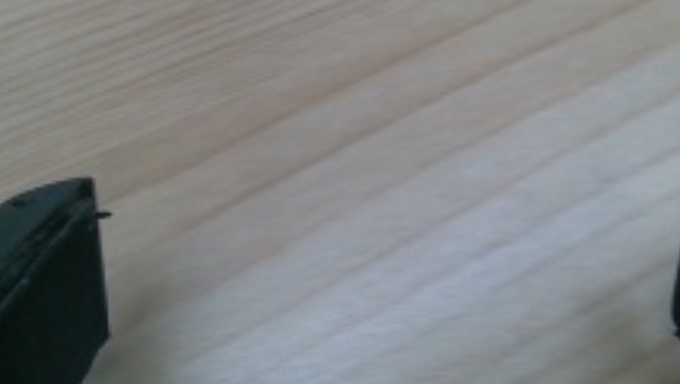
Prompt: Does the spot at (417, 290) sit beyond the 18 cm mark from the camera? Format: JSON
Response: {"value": false}

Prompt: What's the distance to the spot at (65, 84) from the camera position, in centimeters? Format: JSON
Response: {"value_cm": 12.6}

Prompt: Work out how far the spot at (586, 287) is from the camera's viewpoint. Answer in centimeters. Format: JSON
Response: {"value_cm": 11.1}

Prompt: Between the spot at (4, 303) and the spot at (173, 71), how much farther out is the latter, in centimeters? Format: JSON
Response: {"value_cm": 6.1}

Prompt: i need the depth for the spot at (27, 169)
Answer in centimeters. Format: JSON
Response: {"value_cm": 11.9}

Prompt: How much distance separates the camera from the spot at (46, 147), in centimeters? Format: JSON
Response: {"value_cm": 12.1}

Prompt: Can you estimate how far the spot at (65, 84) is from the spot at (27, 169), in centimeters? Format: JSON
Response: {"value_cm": 1.8}

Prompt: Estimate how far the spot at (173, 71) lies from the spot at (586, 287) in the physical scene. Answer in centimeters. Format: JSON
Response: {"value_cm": 8.1}

